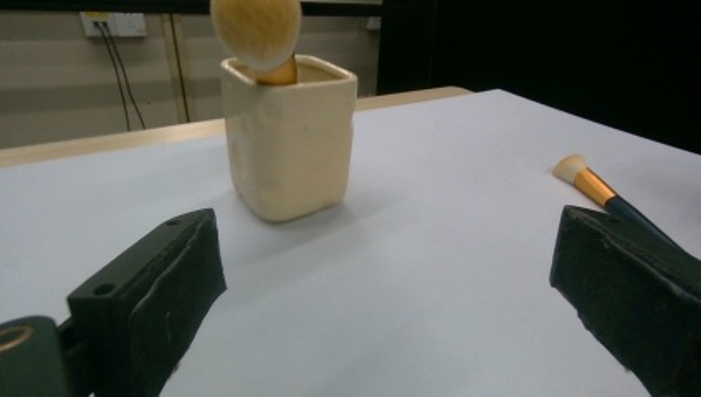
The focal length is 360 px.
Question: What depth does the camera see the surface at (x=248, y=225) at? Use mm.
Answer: Approximately 279 mm

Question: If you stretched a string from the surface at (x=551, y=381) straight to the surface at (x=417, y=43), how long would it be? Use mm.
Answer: Approximately 1462 mm

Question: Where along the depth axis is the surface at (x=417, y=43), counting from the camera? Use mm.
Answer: Approximately 1450 mm

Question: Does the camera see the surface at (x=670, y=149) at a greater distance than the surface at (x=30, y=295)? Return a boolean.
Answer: True

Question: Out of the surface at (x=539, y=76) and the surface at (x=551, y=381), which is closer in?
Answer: The surface at (x=551, y=381)

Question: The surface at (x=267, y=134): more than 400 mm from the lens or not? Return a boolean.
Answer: False

